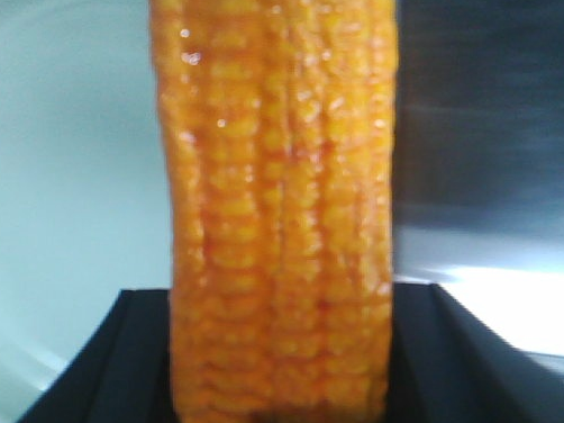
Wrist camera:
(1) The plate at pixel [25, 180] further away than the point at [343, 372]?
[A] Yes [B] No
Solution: A
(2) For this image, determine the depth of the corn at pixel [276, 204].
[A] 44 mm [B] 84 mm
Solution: B
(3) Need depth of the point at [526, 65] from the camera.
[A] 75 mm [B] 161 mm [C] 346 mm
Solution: B
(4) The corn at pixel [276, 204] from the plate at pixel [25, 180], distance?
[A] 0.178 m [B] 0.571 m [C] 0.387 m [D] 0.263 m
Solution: A
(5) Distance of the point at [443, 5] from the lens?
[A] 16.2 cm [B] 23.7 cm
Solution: A
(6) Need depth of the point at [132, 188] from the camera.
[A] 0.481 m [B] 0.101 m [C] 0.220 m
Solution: C
